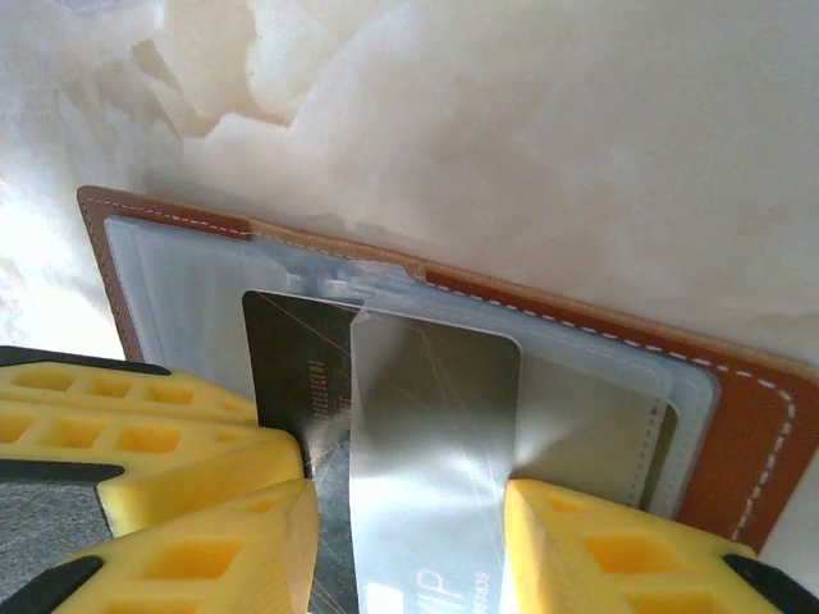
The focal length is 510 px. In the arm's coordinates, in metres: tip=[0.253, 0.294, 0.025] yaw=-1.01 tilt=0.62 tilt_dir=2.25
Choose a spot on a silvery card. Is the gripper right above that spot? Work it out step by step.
Silvery card: at (435, 422)
Where the gripper would land: (426, 486)
Gap right in the picture ≈ 0.000 m
Gap up in the picture ≈ 0.014 m
Picture right, in the arm's axes = (cos(yaw), sin(yaw)) = (cos(-1.01), sin(-1.01)) = (0.532, -0.847)
Picture up, in the arm's axes = (-sin(yaw), cos(yaw)) = (0.847, 0.532)
Move = gap right × picture right + gap up × picture up = 0.000 × (0.532, -0.847) + 0.014 × (0.847, 0.532) = (0.012, 0.007) m
New position = tip + move = (0.253, 0.294) + (0.012, 0.007) = (0.265, 0.301) m
Distance to move = √(0.012² + 0.007²) = 0.014 m
Lined up (within 0.02 m)? 0.014 < 0.02, so yes
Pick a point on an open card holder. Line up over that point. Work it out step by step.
Open card holder: at (755, 435)
Where the gripper would land: (426, 486)
Gap right in the picture ≈ 0.046 m
Gap up in the picture ≈ 0.029 m
Picture right, in the arm's axes = (cos(yaw), sin(yaw)) = (cos(-1.01), sin(-1.01)) = (0.532, -0.847)
Picture up, in the arm's axes = (-sin(yaw), cos(yaw)) = (0.847, 0.532)
Move = gap right × picture right + gap up × picture up = 0.046 × (0.532, -0.847) + 0.029 × (0.847, 0.532) = (0.049, -0.024) m
New position = tip + move = (0.253, 0.294) + (0.049, -0.024) = (0.302, 0.270) m
Distance to move = √(0.049² + (-0.024)²) = 0.055 m
Lined up before the move (within 0.02 m)? 0.055 ≥ 0.02, so no
